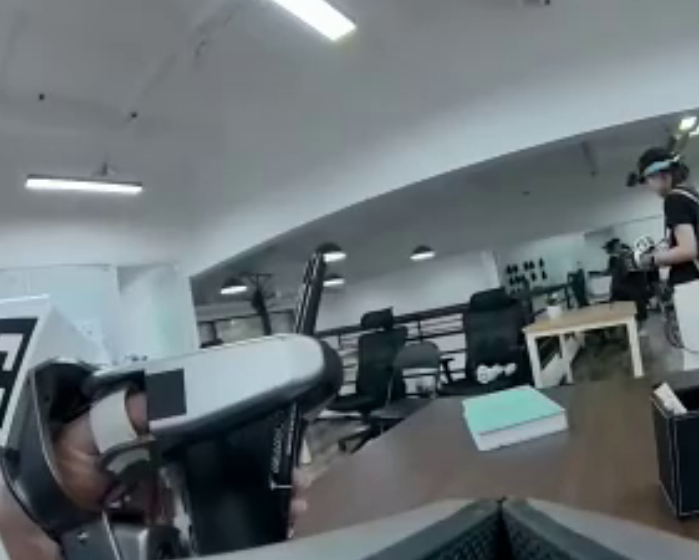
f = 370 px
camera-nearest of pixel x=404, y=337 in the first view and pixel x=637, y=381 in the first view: pixel x=637, y=381 in the first view
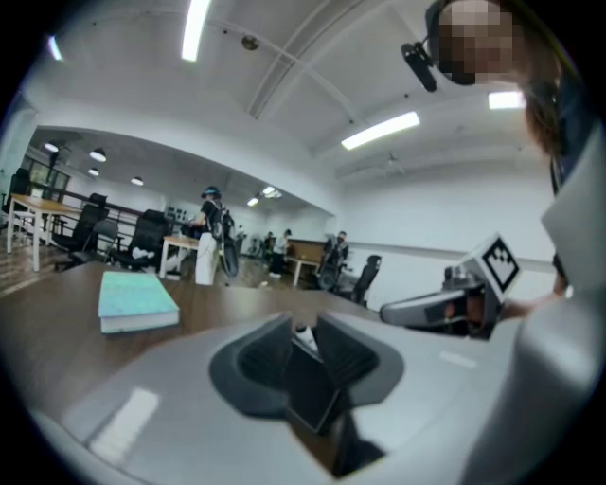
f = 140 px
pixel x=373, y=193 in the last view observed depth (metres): 3.1
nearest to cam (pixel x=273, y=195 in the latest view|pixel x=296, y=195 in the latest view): pixel x=296, y=195 in the latest view
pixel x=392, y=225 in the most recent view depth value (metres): 2.7
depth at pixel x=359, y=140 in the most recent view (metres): 1.8
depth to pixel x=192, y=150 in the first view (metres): 5.2
